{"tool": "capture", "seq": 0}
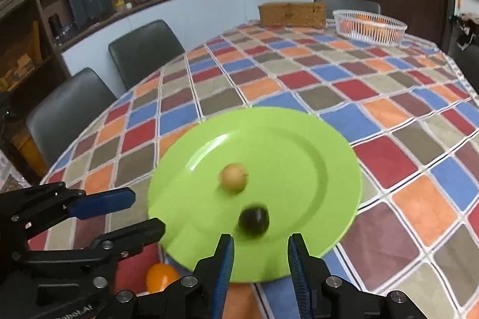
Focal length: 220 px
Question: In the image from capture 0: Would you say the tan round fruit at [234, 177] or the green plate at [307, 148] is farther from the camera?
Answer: the green plate

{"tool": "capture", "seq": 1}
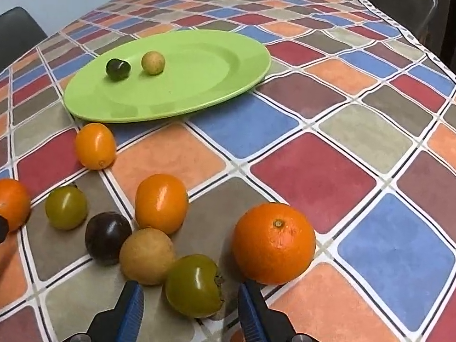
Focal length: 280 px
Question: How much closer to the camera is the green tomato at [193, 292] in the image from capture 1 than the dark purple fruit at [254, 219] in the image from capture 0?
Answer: 5.8 centimetres

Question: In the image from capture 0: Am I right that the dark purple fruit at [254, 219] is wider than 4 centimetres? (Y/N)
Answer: N

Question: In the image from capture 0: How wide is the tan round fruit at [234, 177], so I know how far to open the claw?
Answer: 2.7 centimetres

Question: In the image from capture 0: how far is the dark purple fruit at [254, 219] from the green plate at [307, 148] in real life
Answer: 11.1 centimetres

